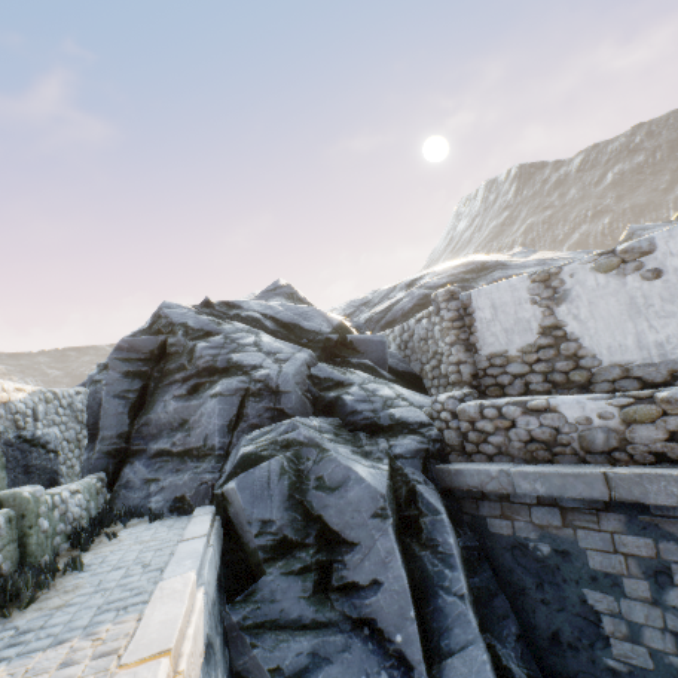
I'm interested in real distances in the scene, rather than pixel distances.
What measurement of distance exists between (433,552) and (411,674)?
1.58 m

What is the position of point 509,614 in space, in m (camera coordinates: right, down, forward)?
(2.54, 4.14, 7.68)

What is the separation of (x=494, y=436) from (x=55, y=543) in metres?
7.21

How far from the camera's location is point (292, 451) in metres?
8.22

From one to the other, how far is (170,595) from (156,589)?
12.5 inches

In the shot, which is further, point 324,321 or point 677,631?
point 324,321

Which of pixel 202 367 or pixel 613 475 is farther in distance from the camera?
pixel 202 367

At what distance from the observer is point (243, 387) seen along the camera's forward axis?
9.42 meters

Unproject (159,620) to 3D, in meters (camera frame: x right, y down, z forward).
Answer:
(-1.49, 2.32, 4.06)

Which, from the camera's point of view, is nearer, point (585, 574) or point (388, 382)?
point (585, 574)

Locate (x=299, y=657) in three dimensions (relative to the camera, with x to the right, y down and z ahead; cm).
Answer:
(-55, 426, 673)

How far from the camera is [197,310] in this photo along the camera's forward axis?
39.7ft

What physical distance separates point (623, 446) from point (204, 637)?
553 cm

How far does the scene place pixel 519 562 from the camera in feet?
25.1

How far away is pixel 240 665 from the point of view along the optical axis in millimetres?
6996

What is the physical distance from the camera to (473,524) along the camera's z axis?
330 inches

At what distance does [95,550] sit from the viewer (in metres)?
7.42

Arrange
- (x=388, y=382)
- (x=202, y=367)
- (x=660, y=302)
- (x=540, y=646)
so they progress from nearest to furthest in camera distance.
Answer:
(x=660, y=302) < (x=540, y=646) < (x=202, y=367) < (x=388, y=382)

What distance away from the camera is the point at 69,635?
14.6 feet

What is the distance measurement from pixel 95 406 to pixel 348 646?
874cm

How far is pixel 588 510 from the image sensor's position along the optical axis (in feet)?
22.5

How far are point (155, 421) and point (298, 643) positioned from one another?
5549mm

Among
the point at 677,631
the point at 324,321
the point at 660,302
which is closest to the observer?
the point at 677,631
